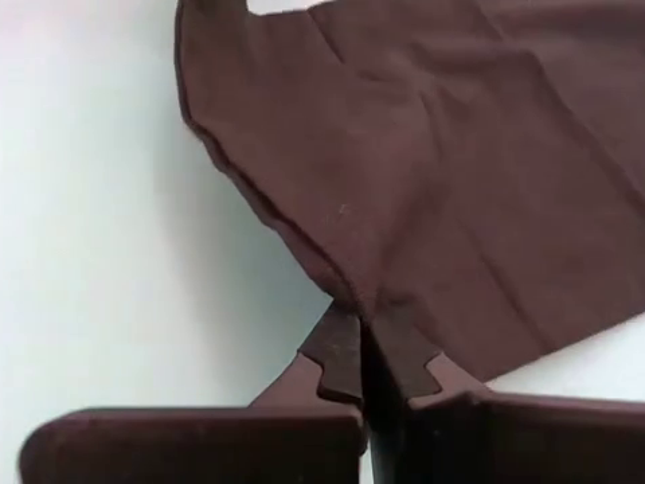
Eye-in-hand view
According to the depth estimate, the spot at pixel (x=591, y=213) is 22 centimeters from the camera.
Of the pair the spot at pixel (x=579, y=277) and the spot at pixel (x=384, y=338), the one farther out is the spot at pixel (x=579, y=277).
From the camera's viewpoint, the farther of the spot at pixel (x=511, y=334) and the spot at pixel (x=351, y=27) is the spot at pixel (x=351, y=27).
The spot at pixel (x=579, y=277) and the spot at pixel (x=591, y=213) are 4 centimeters apart.
